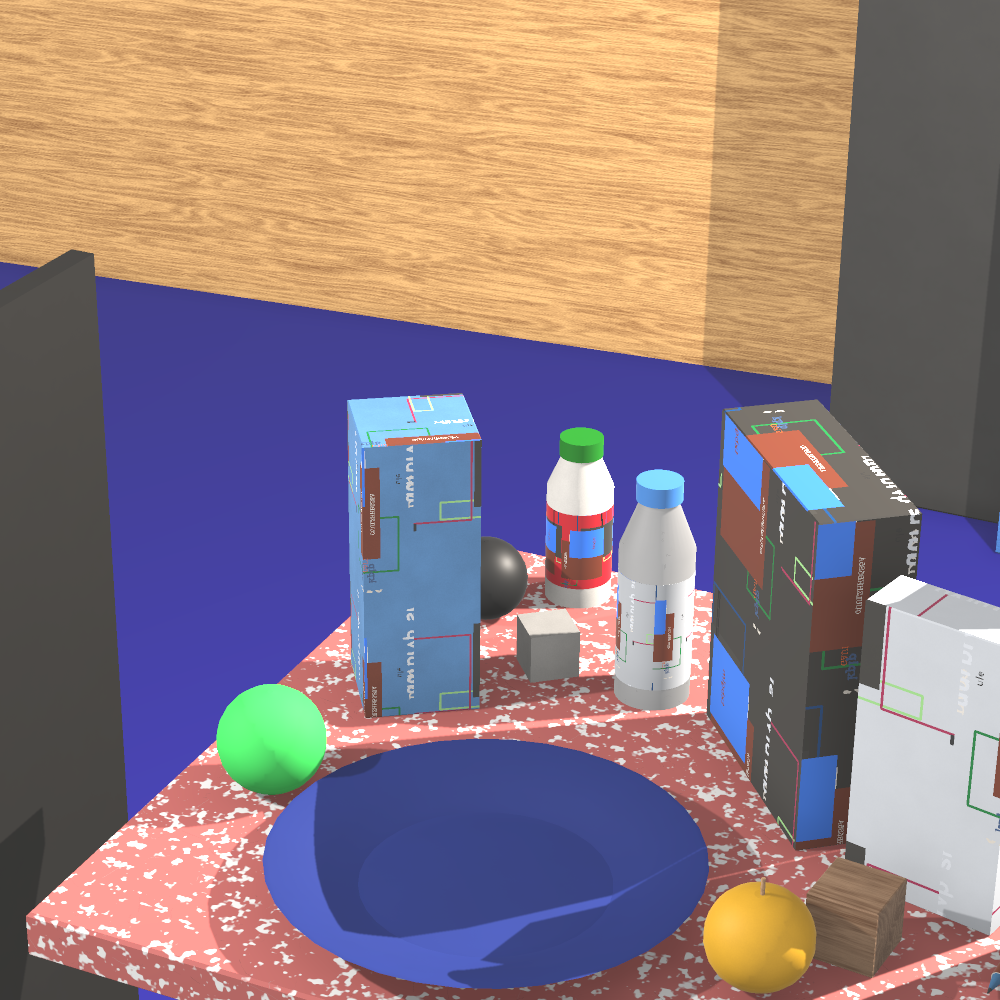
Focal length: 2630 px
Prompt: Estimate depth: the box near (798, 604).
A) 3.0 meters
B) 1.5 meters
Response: B)

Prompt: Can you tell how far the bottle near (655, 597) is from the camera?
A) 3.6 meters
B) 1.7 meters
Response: B)

